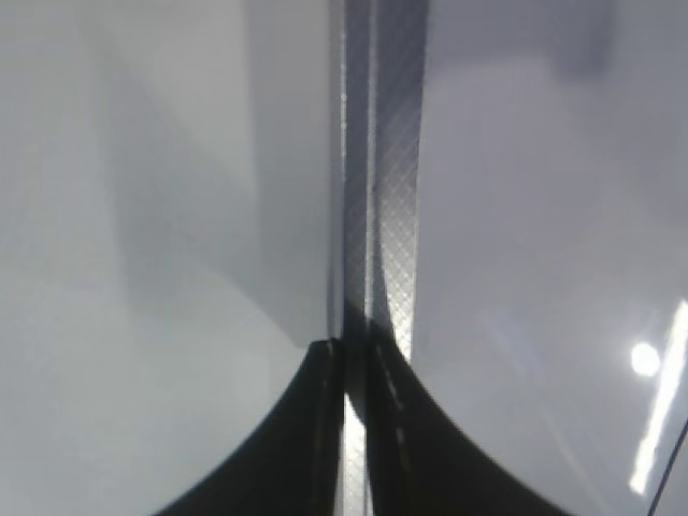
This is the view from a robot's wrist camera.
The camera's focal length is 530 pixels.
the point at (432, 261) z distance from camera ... 13.0 cm.
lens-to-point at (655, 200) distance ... 12.6 cm.
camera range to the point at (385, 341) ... 11.4 cm.
